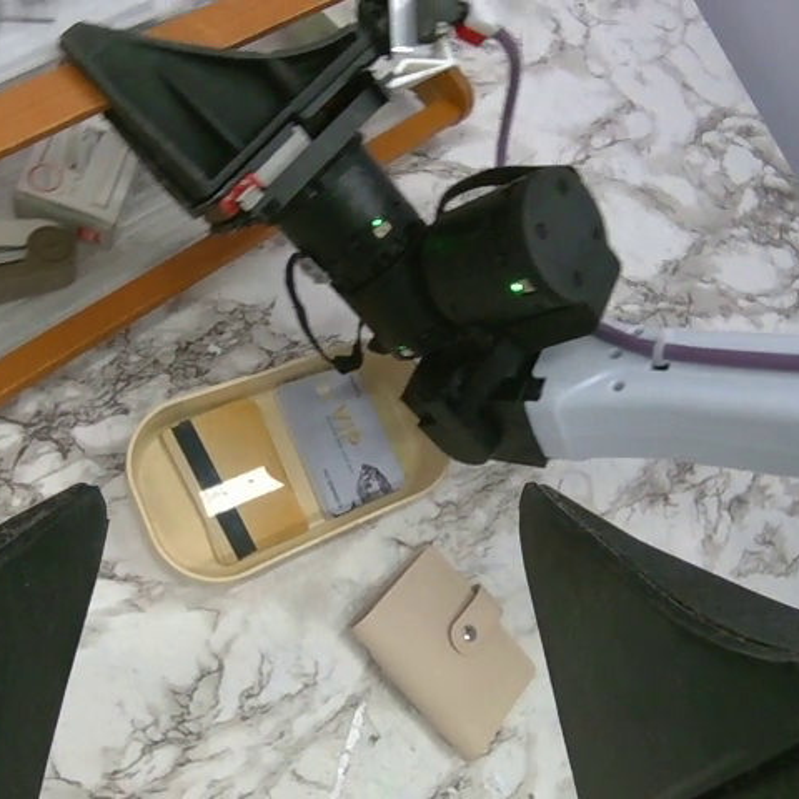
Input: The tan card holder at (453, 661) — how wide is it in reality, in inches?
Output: Around 4.1 inches, I'd say.
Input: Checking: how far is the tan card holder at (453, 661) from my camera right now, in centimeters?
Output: I'd estimate 42.6 centimeters.
